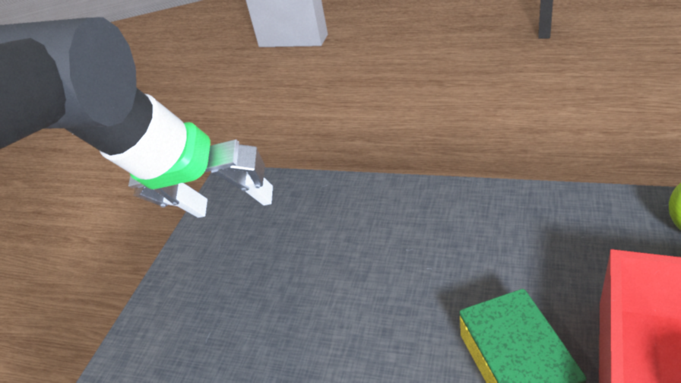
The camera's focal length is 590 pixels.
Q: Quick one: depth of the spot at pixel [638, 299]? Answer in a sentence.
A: Its depth is about 52.6 centimeters.
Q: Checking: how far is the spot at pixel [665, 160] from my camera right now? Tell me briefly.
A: Around 158.4 centimeters.
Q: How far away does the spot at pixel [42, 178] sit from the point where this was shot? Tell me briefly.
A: Around 201.1 centimeters.
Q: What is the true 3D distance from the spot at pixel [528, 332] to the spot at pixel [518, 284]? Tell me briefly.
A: Approximately 9.2 centimeters.
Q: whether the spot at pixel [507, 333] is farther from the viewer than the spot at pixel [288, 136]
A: No
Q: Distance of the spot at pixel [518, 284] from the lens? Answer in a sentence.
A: That's 58.8 centimeters.
